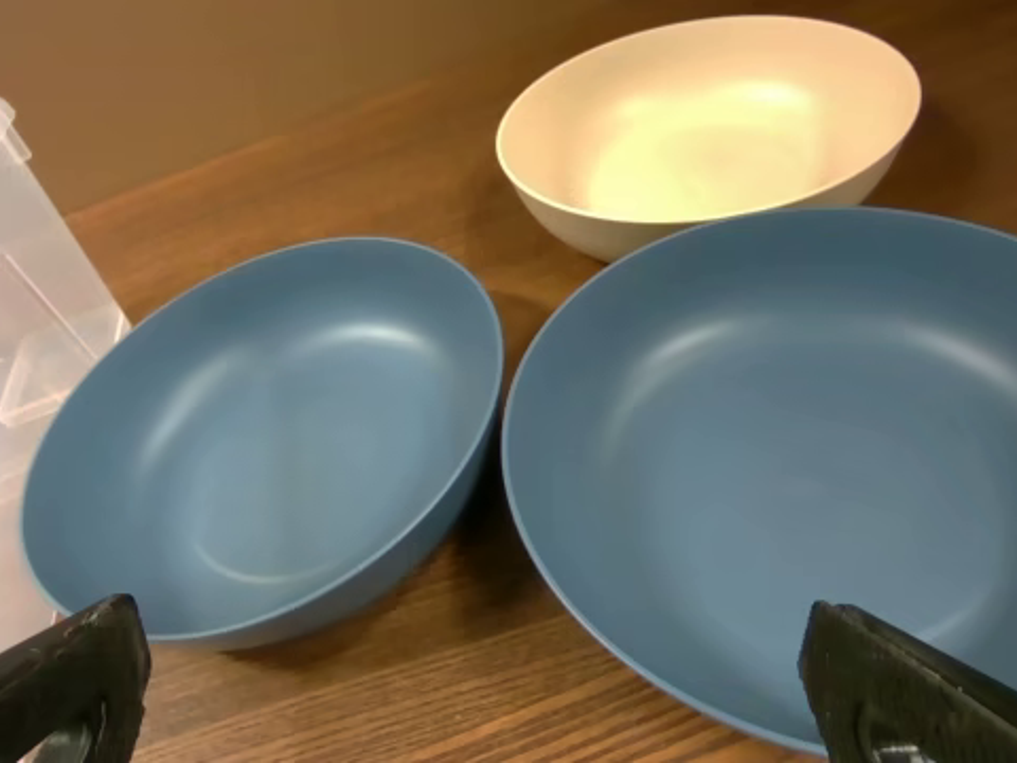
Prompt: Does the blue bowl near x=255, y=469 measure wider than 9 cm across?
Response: yep

